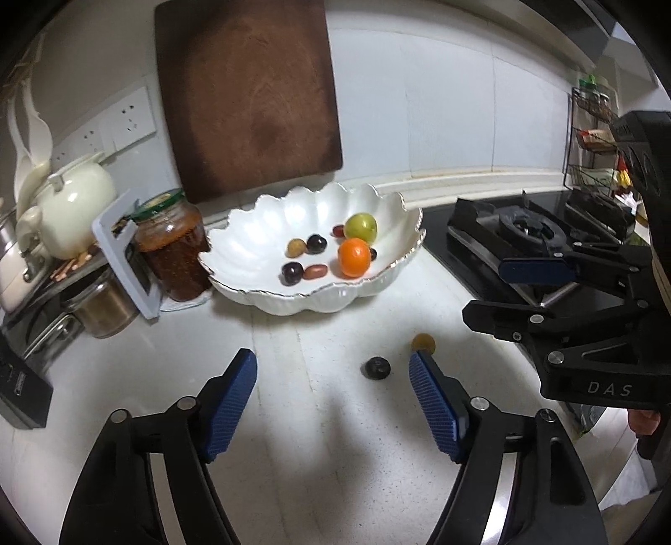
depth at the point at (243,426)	7.6 in.
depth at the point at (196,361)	9.9 in.
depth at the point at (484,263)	12.4 in.
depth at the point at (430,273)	12.5 in.
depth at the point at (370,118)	15.3 in.
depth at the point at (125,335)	11.5 in.
